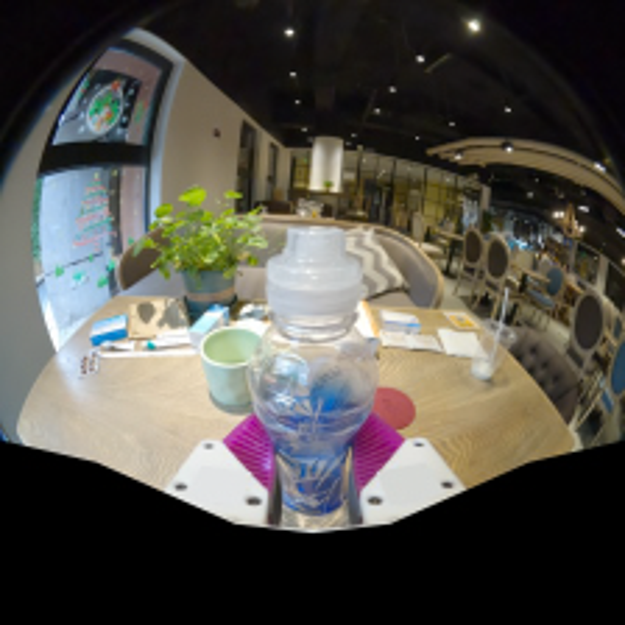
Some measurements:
**How far back from the lens is the spot at 417,140?
A. 15 feet B. 10 feet**
A

**If I'm looking through this camera, how far away is the red coaster seen at 392,408?
A. 1 foot B. 2 feet**
A

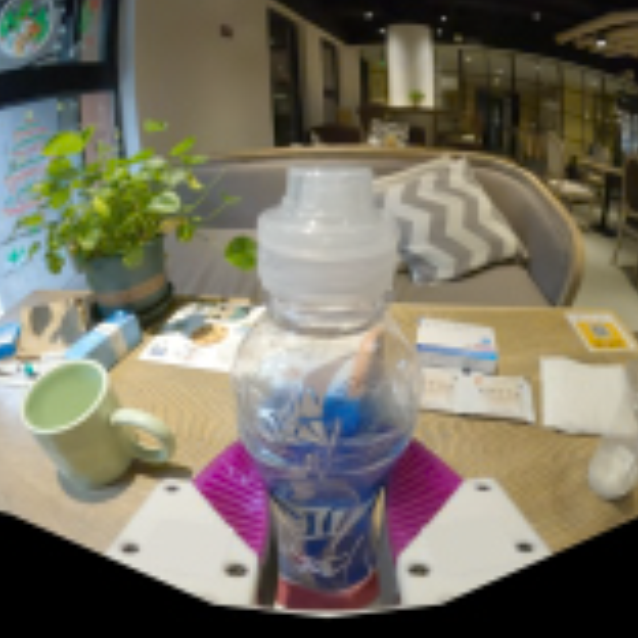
**How far back from the lens is the wooden table seen at 484,451? [feet] Roughly is fine.**
1 foot

**If I'm looking through this camera, how far away is the spot at 590,120?
A. 7 feet B. 13 feet**
B

